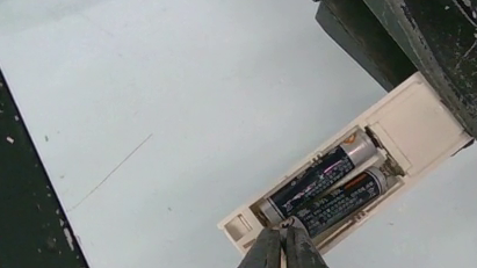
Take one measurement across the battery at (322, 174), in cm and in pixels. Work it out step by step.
True span ~ 4.2 cm
Endpoints: (266, 217), (370, 139)
Span in pixels = sqrt((370 - 266)**2 + (217 - 139)**2) = 130 px
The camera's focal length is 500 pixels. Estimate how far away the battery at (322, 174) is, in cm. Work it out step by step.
Depth = focal length * true span / span in pixels = 500 * 4.2 / 130 = 16.2 cm
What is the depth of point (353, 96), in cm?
35.9
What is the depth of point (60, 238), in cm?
31.2
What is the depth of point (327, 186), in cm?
15.9
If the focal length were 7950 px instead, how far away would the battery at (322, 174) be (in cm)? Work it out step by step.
Depth = focal length * true span / span in pixels = 7950 * 4.2 / 130 = 256.8 cm
